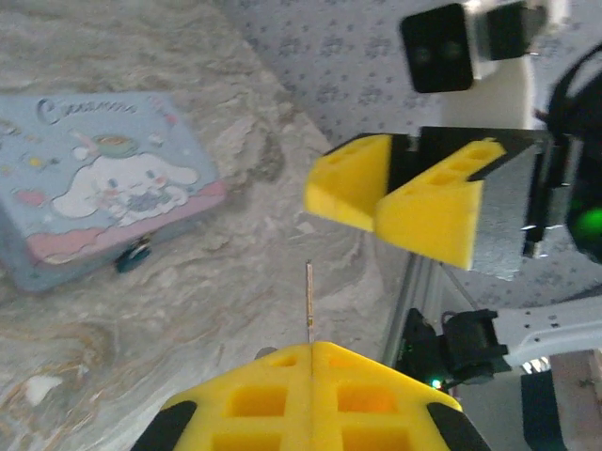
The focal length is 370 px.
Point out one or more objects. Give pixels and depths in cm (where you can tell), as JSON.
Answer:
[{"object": "box", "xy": [103, 178], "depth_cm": 28.3}, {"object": "key", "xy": [308, 300]}]

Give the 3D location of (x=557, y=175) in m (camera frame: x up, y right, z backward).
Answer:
(0.024, 0.116, -0.169)

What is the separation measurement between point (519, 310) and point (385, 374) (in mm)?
480

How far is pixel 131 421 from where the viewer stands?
0.949 ft

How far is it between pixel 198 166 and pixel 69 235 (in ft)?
0.454

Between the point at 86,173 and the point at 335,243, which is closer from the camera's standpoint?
the point at 86,173

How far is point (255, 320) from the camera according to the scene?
1.359 ft

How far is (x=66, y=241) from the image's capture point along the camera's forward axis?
244 mm

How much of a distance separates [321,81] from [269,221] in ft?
1.204

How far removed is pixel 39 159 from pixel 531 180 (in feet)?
0.995

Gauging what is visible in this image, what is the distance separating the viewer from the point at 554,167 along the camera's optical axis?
16.9 centimetres

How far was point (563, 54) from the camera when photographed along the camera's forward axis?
0.552m

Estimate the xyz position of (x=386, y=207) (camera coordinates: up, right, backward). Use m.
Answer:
(0.007, 0.030, -0.139)

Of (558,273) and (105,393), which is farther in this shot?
(558,273)

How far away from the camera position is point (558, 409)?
0.705 m

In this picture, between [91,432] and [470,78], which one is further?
[91,432]

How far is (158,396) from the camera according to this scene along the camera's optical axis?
311 millimetres

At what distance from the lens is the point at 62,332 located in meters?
0.284
